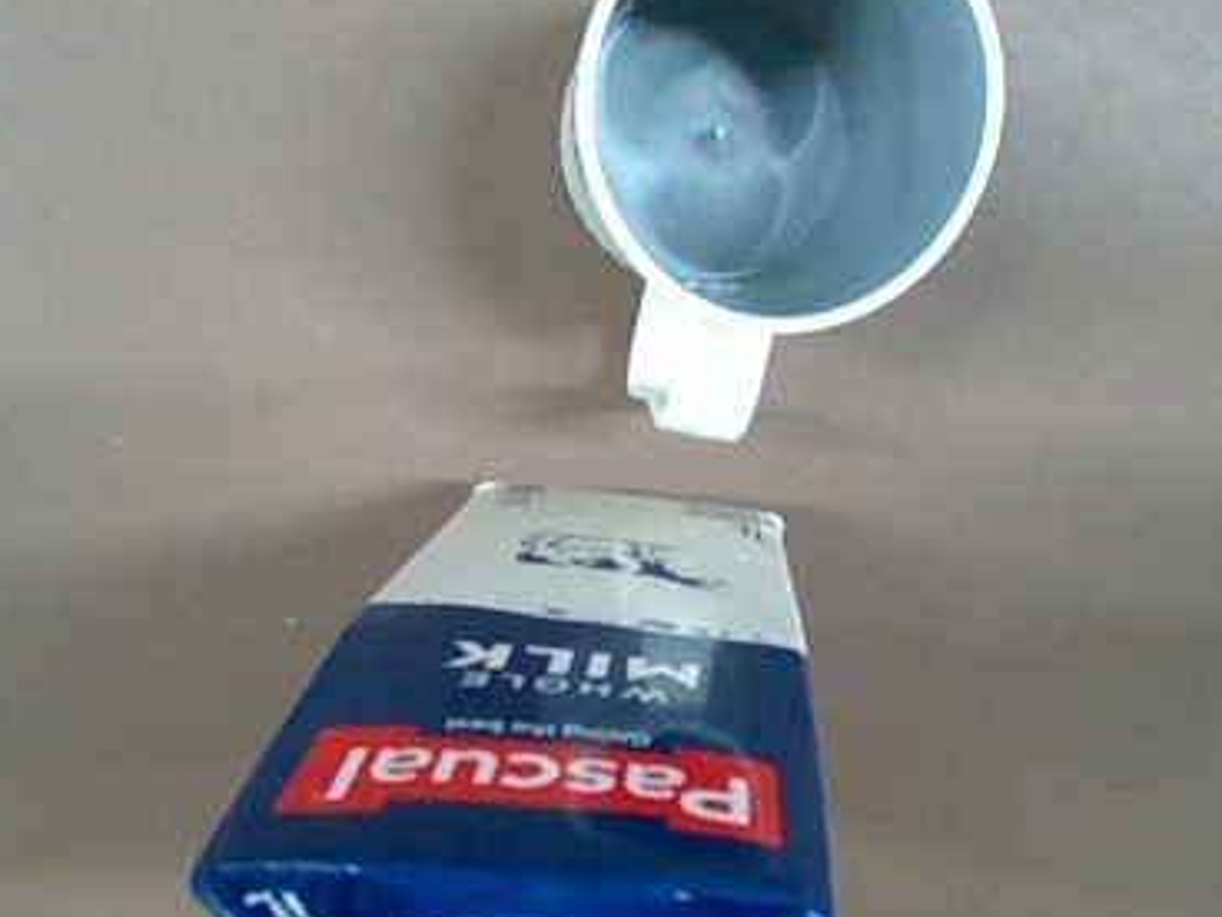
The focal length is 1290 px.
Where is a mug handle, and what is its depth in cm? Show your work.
Pixel: (692, 367)
Edges: (680, 429), (707, 320)
Span in the image = √((707 - 680)² + (429 - 320)²) = 112 px
True span ≈ 2.3 cm
Distance from the camera = focal length × true span / span in the image = 1290 × 2.3 / 112 = 26.5 cm
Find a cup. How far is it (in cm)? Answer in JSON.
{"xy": [788, 81], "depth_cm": 32.5}
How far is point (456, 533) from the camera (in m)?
0.222
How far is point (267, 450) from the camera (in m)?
0.340
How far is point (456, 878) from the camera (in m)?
0.127
